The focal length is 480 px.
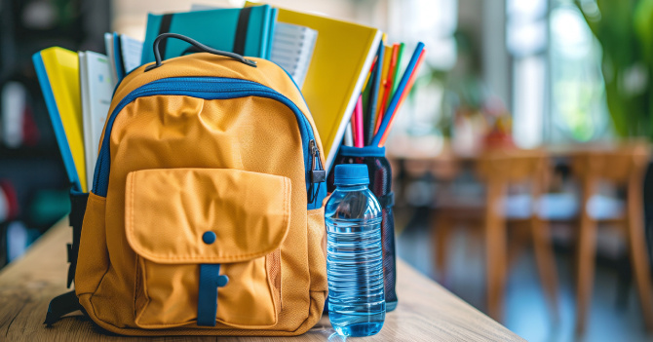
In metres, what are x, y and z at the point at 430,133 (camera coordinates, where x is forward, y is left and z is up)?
(5.96, -1.30, 0.46)

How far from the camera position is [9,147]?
7.77 ft

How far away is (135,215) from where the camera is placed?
0.54m

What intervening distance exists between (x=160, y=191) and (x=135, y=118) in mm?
104

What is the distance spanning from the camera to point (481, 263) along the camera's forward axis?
3494mm

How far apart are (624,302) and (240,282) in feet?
8.69

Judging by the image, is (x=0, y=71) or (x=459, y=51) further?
(x=459, y=51)

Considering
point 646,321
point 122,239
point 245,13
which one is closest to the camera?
point 122,239

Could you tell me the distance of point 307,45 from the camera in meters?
0.68

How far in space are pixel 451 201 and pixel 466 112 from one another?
80 centimetres

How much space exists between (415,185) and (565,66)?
1.85m

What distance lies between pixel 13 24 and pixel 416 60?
3.05m

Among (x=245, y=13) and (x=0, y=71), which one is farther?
(x=0, y=71)

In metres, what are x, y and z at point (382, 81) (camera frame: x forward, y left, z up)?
(0.68, -0.08, 0.13)

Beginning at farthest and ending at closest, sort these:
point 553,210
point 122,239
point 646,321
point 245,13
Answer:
point 553,210
point 646,321
point 245,13
point 122,239

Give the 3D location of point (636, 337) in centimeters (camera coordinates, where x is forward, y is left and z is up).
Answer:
(206, -135, -72)

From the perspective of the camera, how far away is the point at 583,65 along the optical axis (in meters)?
3.69

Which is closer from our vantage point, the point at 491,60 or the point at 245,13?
the point at 245,13

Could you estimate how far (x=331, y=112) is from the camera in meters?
0.65

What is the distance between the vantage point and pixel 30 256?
1.03 metres

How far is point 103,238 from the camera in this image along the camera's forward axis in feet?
1.90

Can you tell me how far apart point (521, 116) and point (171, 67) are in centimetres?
439

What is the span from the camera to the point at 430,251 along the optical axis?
3.98 m
